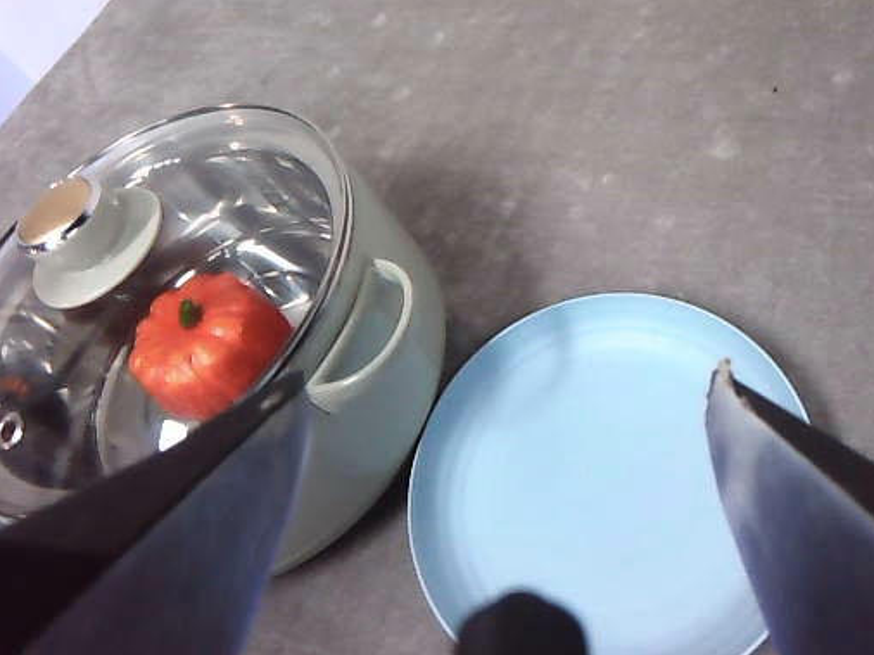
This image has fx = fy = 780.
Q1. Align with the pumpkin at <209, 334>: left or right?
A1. left

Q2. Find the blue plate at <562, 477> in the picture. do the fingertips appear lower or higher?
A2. Higher.

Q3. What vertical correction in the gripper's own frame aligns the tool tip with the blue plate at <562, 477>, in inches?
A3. down by 7.3

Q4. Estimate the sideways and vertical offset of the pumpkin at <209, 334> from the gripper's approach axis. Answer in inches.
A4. left by 6.0 / down by 4.6

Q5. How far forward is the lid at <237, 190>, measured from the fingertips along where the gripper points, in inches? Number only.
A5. 13.7

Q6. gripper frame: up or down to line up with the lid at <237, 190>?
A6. down

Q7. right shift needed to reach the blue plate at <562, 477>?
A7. Yes.

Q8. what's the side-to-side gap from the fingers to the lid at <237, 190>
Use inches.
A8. left by 6.6

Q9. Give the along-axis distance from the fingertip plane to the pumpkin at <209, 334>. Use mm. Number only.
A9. 241

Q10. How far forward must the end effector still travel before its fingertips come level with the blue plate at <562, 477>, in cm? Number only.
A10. 21.4

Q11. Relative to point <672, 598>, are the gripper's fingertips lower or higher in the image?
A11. Higher.

